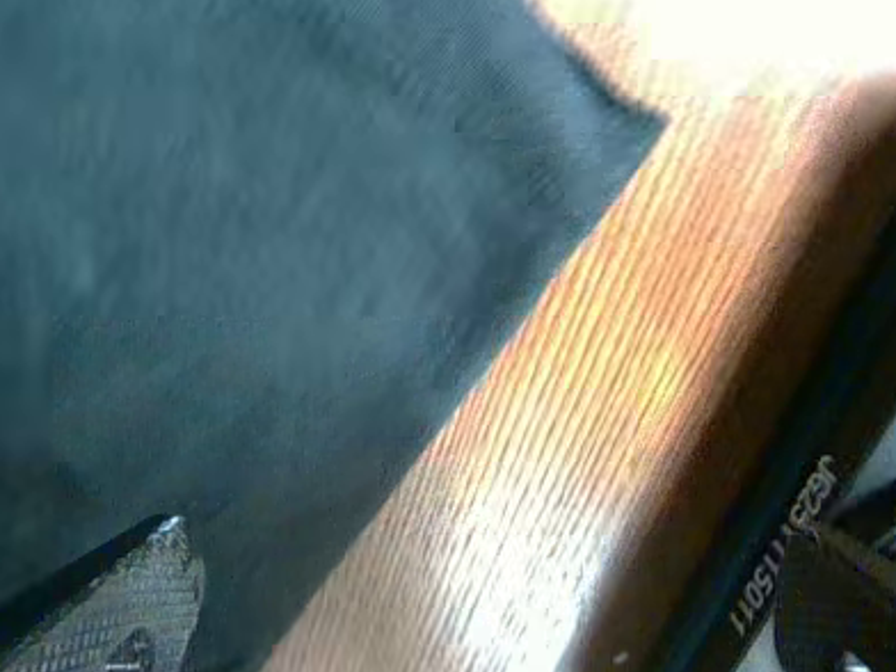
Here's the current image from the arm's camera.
[request] Determine the lateral and vertical displacement of the end effector required to align it with the shirt at (104,174) in the tool frame.
[reply] Left 60 mm, then up 39 mm
[request] Is the gripper going to be short of the shirt at (104,174) even after moving 90 mm in the direction it points?
[reply] No
